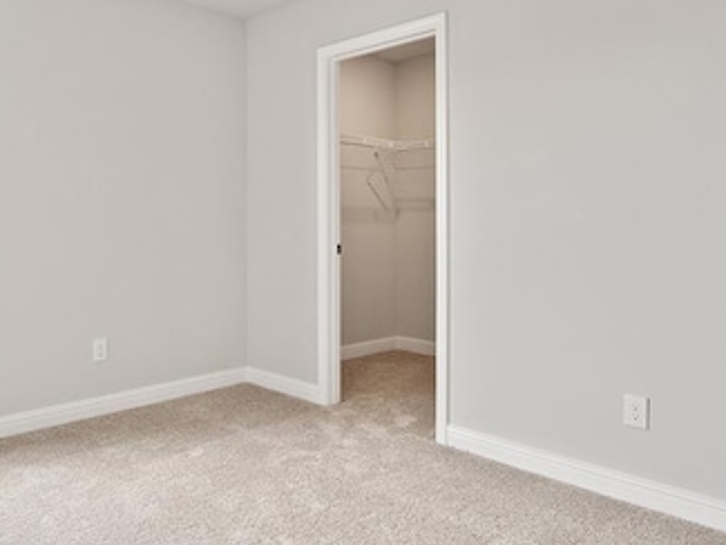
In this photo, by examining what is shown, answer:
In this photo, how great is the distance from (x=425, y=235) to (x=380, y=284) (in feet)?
1.81

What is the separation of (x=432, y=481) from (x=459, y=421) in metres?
0.51

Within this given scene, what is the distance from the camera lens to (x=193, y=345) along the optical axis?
13.8 ft

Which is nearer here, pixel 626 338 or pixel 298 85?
pixel 626 338

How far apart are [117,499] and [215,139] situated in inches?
94.0

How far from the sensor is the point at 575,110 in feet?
9.97

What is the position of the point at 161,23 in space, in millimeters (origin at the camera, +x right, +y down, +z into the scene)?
(-1221, -1516, 3883)

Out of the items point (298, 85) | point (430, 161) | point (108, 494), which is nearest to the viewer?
point (108, 494)

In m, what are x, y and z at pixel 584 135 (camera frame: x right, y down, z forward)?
(0.90, -0.59, 3.03)

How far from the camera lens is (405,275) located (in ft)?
19.5

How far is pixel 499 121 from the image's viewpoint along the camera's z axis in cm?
327

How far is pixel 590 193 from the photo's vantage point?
3.03m

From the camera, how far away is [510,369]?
10.9 ft

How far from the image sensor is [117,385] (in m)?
3.79

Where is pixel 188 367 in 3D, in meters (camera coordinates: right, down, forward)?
(-1.11, 0.60, 4.20)

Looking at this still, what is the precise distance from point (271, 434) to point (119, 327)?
3.56 ft

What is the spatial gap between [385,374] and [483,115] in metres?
2.27

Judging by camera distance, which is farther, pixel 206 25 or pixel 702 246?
pixel 206 25

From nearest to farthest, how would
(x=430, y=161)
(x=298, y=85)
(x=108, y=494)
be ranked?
(x=108, y=494), (x=298, y=85), (x=430, y=161)

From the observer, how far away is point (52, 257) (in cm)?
341

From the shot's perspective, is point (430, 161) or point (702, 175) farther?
point (430, 161)

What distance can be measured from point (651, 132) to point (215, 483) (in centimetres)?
225

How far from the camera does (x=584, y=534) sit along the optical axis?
2.65 m
